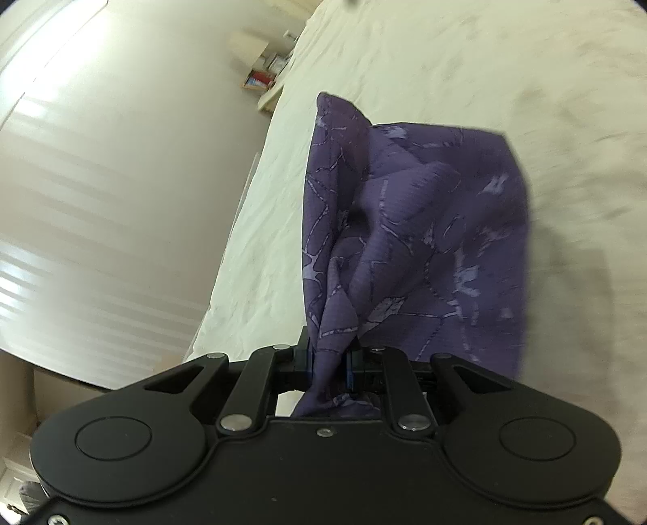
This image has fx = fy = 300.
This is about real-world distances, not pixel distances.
distance the spot at (x=144, y=57) to the spot at (x=533, y=84): 195.4 centimeters
depth at the spot at (x=533, y=84): 24.5 centimeters
the spot at (x=526, y=392) z distance from camera: 6.2 centimeters
